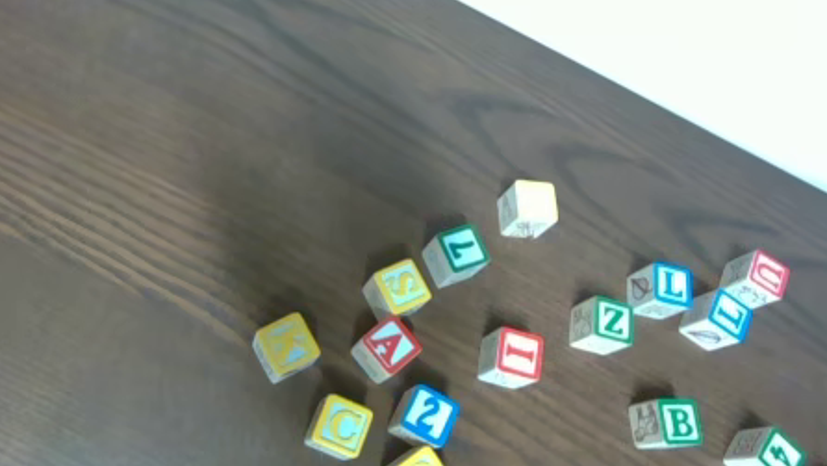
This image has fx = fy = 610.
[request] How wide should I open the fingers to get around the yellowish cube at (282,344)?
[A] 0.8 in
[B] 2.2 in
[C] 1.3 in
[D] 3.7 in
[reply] [C]
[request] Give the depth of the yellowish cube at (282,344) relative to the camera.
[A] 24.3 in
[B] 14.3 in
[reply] [B]
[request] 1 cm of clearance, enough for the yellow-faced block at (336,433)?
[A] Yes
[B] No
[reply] [B]
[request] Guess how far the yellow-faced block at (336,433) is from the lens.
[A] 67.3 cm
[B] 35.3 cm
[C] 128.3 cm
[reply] [B]
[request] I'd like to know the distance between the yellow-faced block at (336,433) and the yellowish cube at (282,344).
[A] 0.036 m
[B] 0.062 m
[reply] [B]
